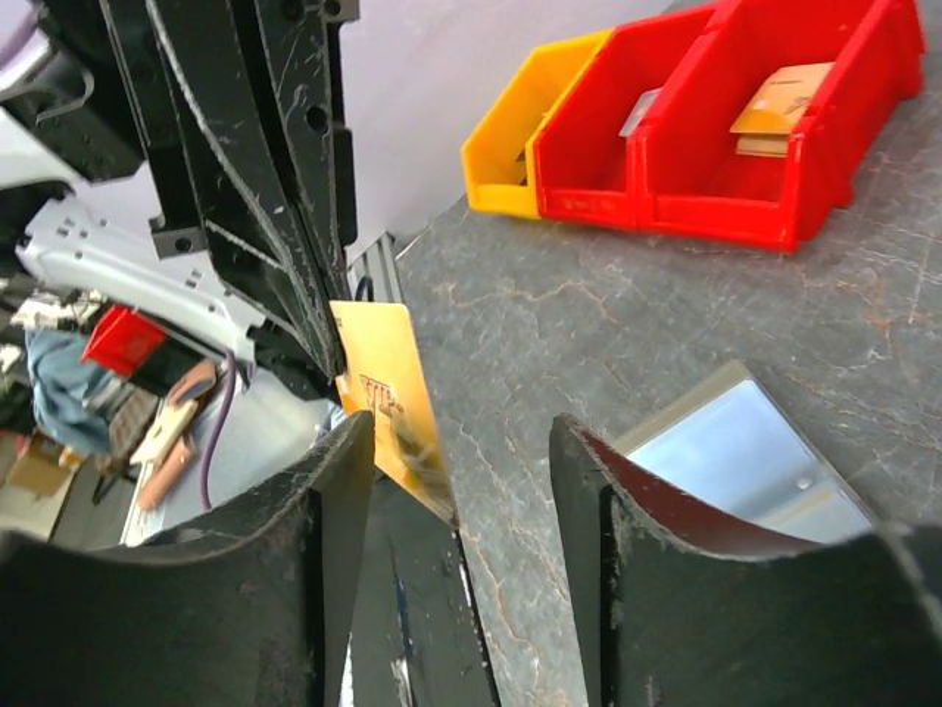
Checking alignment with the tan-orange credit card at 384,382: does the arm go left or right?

Left.

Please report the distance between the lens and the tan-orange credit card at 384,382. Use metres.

About 0.152 meters.

